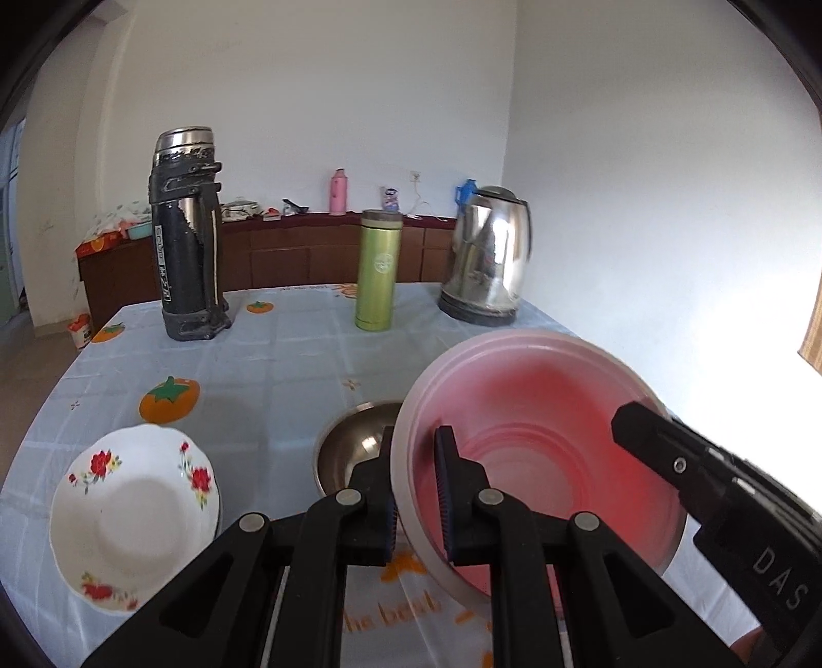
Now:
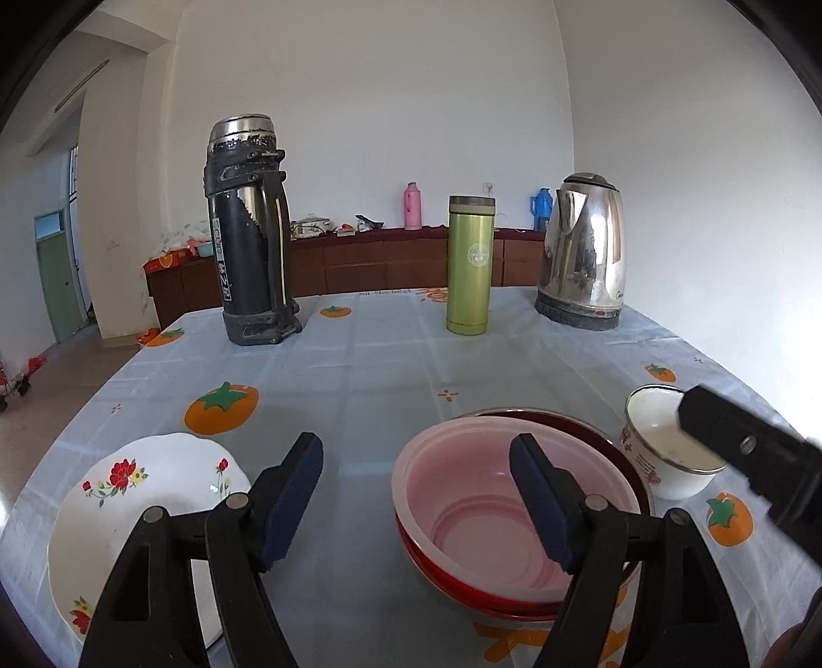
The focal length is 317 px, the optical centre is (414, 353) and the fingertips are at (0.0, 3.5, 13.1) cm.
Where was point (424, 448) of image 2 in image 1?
[331, 429]
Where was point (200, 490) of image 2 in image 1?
[168, 470]
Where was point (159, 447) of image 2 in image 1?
[130, 437]
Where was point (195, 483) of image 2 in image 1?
[164, 464]
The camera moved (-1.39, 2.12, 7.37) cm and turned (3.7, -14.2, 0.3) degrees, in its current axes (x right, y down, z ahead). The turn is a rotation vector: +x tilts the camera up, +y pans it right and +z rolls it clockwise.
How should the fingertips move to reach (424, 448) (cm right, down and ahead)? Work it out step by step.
In image 1: (331, 429)
Lens distortion: too large to triangulate
Depth ≈ 14.9 cm
Right of the camera = (x - centre x) × depth / focal length = (424 - 414) × 14.9 / 317 = 0.5 cm
Down from the camera = (y - centre y) × depth / focal length = (448 - 353) × 14.9 / 317 = 4.5 cm
Offset = (right, down, depth) - fingertips = (0.5, 4.5, 14.9) - (0.0, 3.5, 13.1) = (0.5, 1.0, 1.8) cm
Is that point where the fingertips would close? maybe
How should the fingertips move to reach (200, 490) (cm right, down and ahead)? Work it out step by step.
In image 1: (168, 470)
Lens distortion: too large to triangulate
Depth ≈ 16.3 cm
Right of the camera ≈ -14.5 cm
Down from the camera ≈ 9.2 cm
Offset = (right, down, depth) - fingertips = (-14.5, 9.2, 16.3) - (0.0, 3.5, 13.1) = (-14.5, 5.7, 3.2) cm
Is that point where the fingertips would close? no
